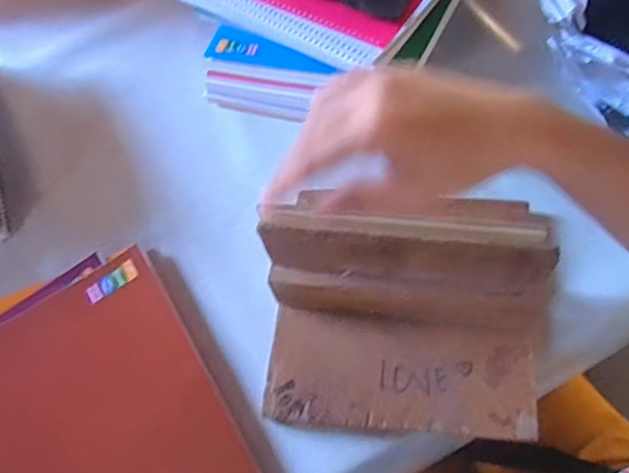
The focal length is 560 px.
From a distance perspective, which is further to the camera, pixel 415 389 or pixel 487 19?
pixel 487 19

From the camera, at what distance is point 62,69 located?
648 millimetres

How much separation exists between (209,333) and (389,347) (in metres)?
0.154

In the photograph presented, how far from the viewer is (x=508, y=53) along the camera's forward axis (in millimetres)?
590

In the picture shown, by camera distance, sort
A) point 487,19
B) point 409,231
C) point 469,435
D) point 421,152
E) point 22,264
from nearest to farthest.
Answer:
point 421,152
point 409,231
point 469,435
point 22,264
point 487,19

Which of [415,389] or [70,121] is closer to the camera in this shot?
[415,389]

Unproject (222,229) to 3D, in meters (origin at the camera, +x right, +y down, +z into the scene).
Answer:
(-0.086, -0.010, 0.547)

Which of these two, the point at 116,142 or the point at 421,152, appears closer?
the point at 421,152

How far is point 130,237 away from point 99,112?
16.7 centimetres

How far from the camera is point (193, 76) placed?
0.628 metres

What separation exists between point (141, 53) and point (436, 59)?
0.344 m

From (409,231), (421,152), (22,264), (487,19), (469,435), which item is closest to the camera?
(421,152)

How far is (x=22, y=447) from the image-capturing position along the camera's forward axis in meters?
0.475

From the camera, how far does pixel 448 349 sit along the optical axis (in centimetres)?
44.7

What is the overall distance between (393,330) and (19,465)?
301 millimetres

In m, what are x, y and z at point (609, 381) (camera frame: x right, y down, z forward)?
(0.628, 0.304, 1.159)

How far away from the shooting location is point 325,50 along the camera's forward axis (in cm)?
50.3

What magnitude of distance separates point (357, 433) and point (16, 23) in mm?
612

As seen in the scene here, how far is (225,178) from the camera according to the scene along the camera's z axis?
0.574m

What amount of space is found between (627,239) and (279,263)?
0.817ft

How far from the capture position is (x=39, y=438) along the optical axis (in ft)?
1.576

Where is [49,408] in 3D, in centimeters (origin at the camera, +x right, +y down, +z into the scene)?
(-20.7, 13.3, 48.8)

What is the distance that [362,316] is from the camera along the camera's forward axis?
46.5 cm
